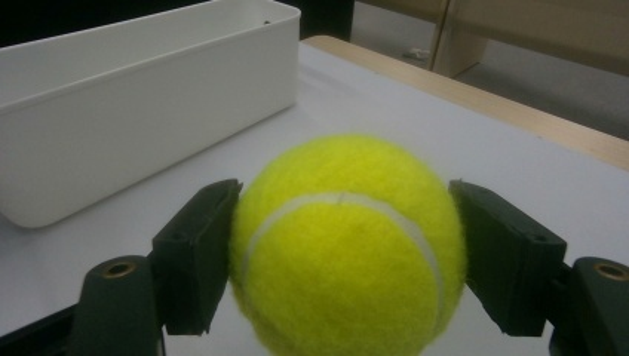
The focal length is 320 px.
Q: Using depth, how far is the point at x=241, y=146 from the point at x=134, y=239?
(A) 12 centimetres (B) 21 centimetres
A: A
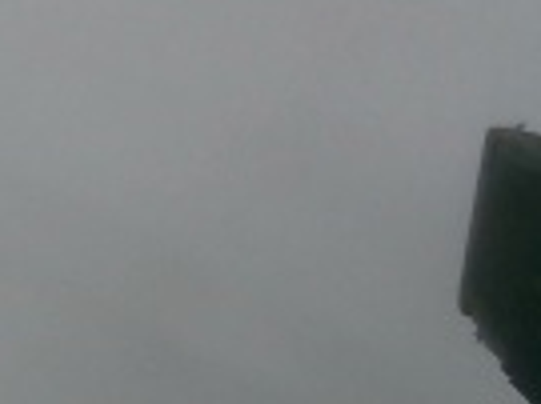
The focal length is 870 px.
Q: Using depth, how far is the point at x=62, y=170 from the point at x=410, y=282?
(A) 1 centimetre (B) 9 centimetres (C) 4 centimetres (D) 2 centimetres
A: B
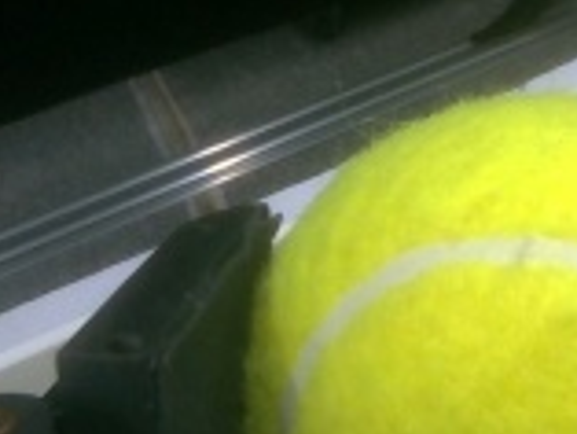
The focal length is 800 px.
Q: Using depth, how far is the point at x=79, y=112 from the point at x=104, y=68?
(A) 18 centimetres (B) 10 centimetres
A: A
